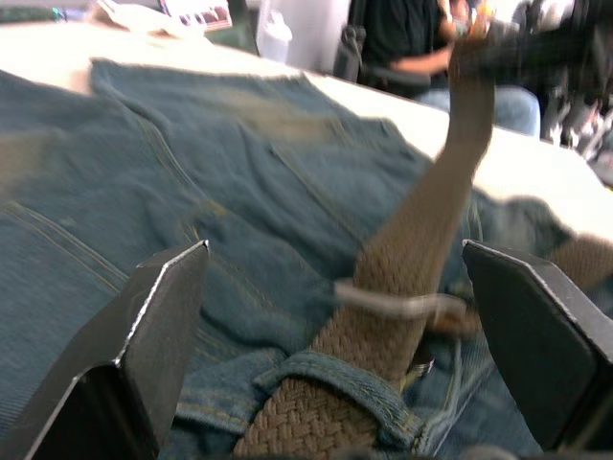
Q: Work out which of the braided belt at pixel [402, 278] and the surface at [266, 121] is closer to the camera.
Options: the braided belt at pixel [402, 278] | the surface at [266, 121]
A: the braided belt at pixel [402, 278]
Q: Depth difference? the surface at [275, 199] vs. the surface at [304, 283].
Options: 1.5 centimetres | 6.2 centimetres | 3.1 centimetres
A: 6.2 centimetres
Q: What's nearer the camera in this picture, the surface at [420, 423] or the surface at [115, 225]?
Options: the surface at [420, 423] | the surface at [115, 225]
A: the surface at [420, 423]
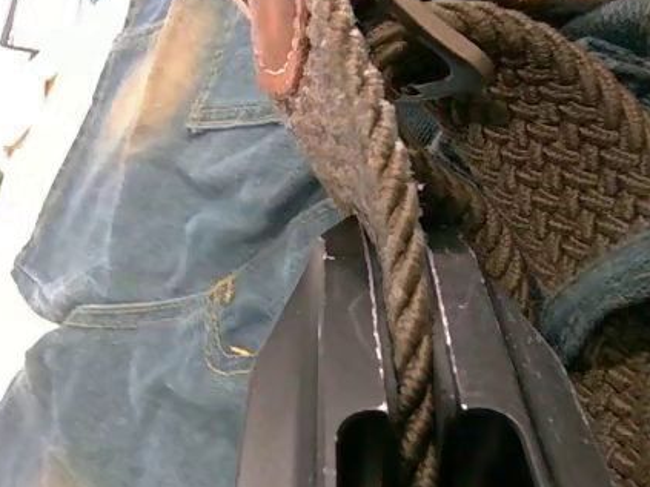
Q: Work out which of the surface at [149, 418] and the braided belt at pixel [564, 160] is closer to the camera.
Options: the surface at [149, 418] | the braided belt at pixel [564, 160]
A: the braided belt at pixel [564, 160]
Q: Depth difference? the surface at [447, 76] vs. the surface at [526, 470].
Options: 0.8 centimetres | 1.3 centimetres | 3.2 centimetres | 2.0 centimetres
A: 3.2 centimetres
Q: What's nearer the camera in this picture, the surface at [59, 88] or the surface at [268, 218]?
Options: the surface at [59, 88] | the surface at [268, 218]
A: the surface at [268, 218]
